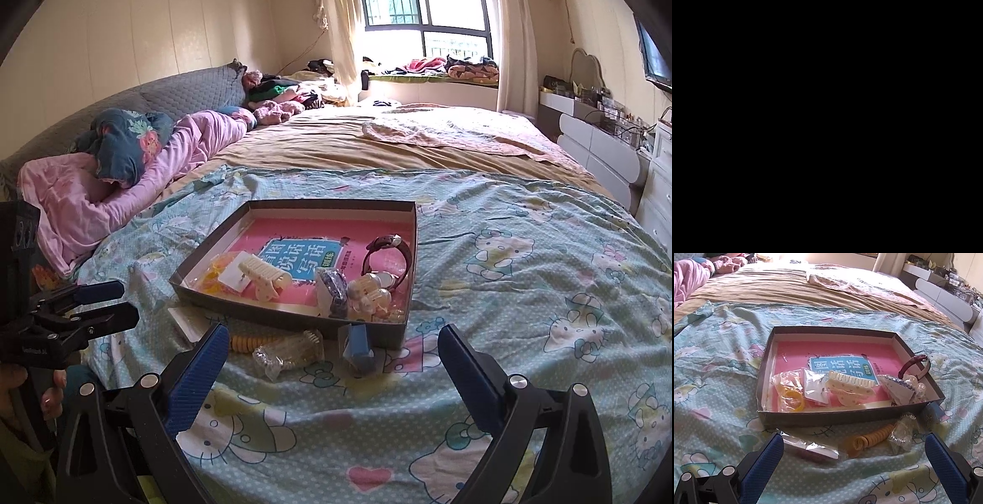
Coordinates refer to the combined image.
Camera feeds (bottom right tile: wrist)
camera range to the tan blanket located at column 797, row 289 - 0.714 m
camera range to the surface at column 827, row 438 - 0.226 m
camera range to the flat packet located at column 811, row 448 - 0.187 m
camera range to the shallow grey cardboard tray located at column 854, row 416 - 0.228 m
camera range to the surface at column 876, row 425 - 0.250 m
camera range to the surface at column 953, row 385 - 0.344 m
